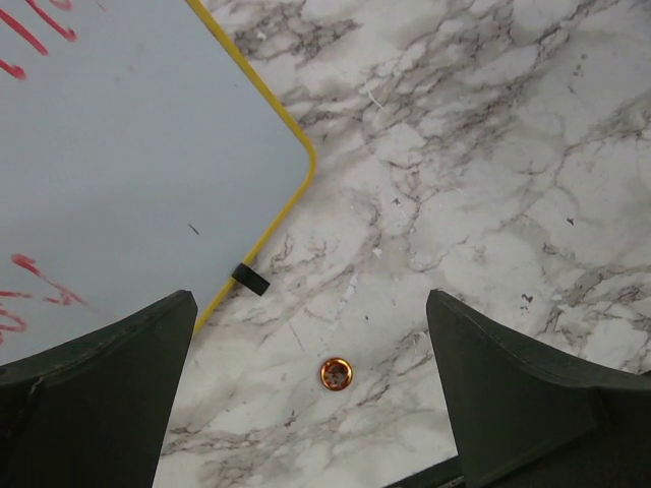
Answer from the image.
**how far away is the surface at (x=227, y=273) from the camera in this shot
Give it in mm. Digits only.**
300

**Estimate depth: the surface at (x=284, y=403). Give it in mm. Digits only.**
320

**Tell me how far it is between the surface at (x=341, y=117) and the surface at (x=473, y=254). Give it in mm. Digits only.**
166

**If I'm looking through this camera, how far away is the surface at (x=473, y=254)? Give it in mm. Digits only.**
339

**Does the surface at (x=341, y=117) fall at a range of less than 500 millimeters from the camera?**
yes

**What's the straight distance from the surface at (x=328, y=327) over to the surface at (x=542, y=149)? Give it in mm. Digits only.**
246

